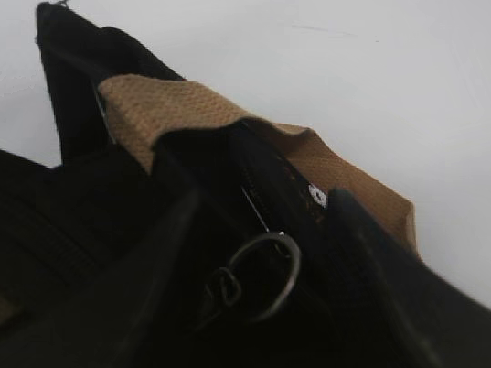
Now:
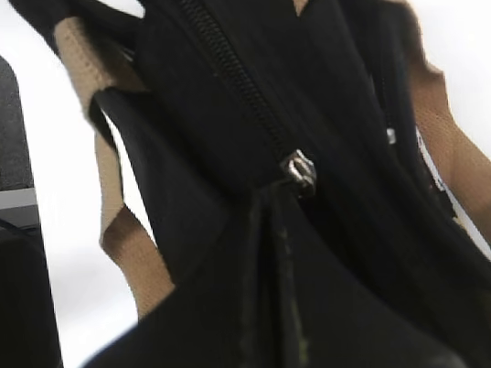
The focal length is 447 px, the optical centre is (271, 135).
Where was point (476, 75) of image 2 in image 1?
[382, 153]
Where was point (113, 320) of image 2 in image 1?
out of view
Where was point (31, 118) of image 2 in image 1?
out of view
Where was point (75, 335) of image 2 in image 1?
out of view
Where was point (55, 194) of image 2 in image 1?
out of view
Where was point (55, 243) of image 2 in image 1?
out of view
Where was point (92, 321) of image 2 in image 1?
out of view
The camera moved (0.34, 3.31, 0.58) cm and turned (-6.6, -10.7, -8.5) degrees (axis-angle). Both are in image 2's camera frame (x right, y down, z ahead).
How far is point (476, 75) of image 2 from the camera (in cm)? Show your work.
Match in image 1: (382, 153)
Lens distortion: small
Without the rotation = (382, 153) rotated by (6.6, 10.7, 8.5) degrees = (476, 125)
Disparity in y = 125 - 75 = 50 px
Pixels from centre = 125 - 135 = -10 px
Depth = (focal length × move down - pixels from centre × move ahead) / disparity = (447 × 3.31 - (-10) × 0.58) / 50 = (1479.57 - (-5.8)) / 50 = 1485.37 / 50 = 29.7 cm
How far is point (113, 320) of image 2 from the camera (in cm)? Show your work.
Match in image 1: out of view, so can't triangulate
Depth by eye ≈ 30.2 cm
